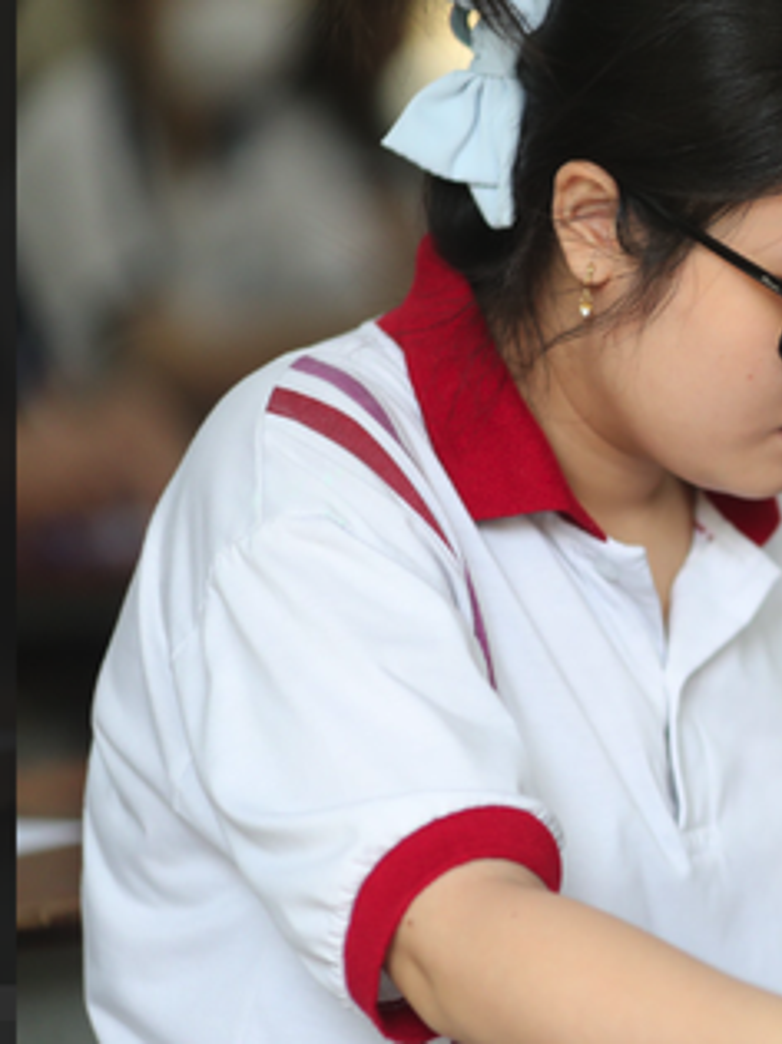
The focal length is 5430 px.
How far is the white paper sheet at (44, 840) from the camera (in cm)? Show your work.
Edge pixels: (16, 837), (80, 837)
True size: about 3.4 cm
Size in pixels = 80 - 16 = 64 px
Depth = focal length * true size / size in pixels = 5430 * 3.4 / 64 = 288.5 cm
